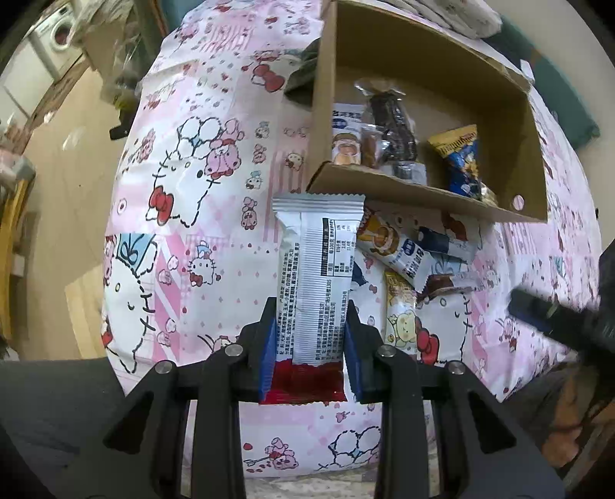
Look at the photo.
Input: Find the open cardboard box. Give the pixel, then the depth in inches.
Output: column 423, row 191, 6.3 inches
Input: I want to know how far the surface at column 210, row 290 is from the pink cartoon-print bed sheet located at column 184, row 214.
Output: 3.0 inches
